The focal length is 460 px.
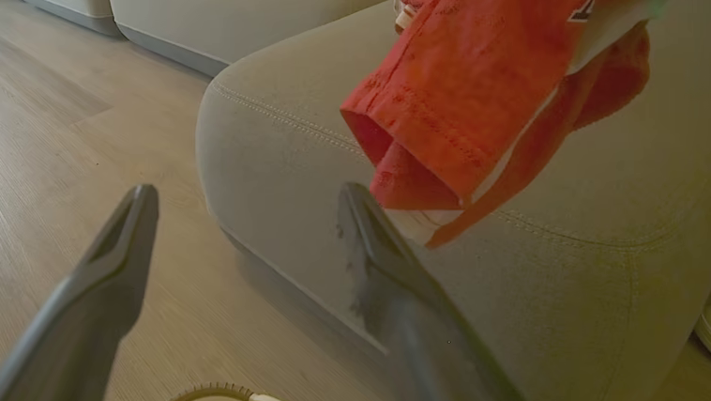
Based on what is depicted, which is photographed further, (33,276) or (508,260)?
(33,276)

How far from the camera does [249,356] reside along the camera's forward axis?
0.637 metres

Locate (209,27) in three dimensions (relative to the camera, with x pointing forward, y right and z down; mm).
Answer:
(1121, -379, -453)

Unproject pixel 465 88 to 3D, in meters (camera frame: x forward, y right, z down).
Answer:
(0.181, 0.041, -0.043)

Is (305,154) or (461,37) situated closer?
(461,37)

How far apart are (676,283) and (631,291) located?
4.5cm

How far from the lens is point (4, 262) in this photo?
72.5 centimetres

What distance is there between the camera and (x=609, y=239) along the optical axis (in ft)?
1.225

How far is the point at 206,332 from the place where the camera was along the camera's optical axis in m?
0.659

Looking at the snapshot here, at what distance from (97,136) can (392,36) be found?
2.728 feet

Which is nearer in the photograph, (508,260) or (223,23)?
(508,260)

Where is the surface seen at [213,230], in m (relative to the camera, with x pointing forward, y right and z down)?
(0.818, -0.259, 0.057)

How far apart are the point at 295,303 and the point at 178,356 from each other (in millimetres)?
185

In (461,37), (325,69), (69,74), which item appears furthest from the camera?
(69,74)

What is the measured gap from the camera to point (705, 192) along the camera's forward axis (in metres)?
0.430

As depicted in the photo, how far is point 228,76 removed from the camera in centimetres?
56.7

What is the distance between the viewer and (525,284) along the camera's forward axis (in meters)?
0.387

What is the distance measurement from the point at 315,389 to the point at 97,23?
5.079 ft

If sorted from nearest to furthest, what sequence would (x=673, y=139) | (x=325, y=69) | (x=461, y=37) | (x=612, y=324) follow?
(x=461, y=37) < (x=612, y=324) < (x=673, y=139) < (x=325, y=69)

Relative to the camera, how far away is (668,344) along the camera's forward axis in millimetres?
414

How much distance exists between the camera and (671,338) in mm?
414

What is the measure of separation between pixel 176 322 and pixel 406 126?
1.959ft

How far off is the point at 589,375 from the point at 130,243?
40.4 centimetres
